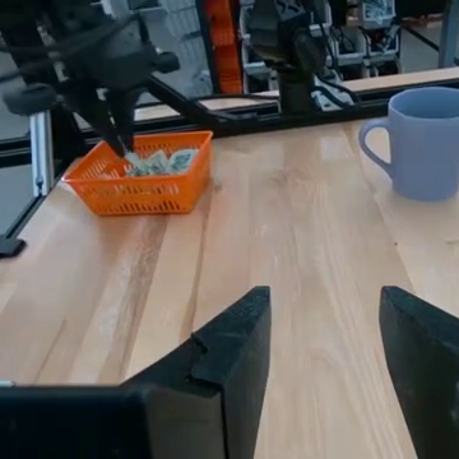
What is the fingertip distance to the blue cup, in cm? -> 32.2 cm
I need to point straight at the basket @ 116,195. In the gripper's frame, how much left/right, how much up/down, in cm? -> left: 20.2 cm, down: 7.0 cm
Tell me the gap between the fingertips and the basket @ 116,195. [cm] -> 41.6 cm
